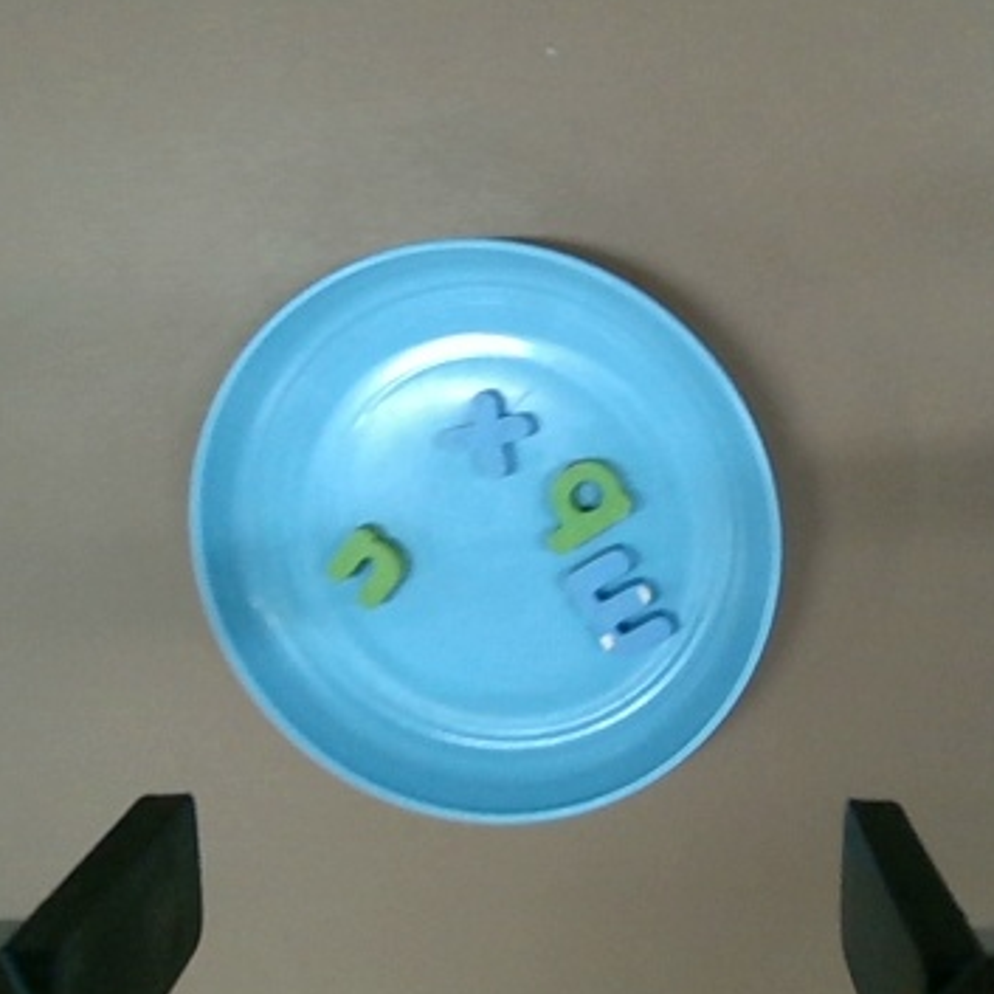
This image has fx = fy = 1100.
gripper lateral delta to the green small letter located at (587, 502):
Right 0.4 in
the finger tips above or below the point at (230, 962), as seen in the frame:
Above
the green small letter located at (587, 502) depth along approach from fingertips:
8.4 in
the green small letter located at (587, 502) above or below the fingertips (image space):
Above
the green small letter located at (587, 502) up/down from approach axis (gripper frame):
Up 1.0 in
